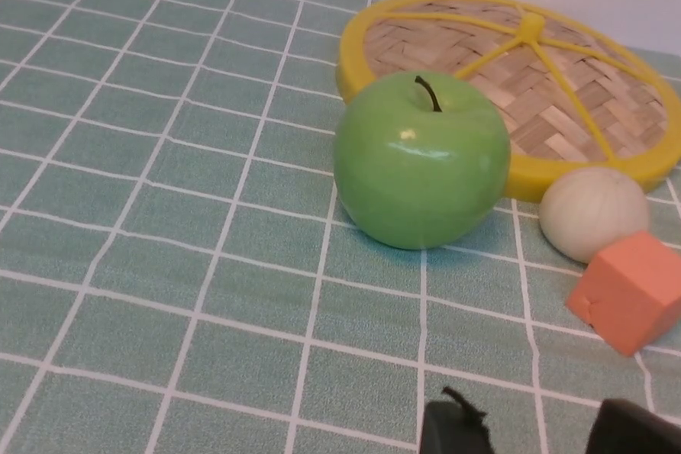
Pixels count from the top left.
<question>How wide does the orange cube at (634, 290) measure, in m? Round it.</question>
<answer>The width of the orange cube at (634, 290) is 0.04 meters.</answer>
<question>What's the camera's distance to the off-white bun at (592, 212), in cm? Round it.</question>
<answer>In camera coordinates, the off-white bun at (592, 212) has a depth of 32 centimeters.</answer>
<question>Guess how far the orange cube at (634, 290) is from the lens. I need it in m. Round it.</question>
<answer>From the lens, the orange cube at (634, 290) is about 0.29 meters away.</answer>
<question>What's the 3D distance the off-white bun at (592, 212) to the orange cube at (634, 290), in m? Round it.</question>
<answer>Taking depth into account, the off-white bun at (592, 212) and the orange cube at (634, 290) are 0.05 meters apart.</answer>
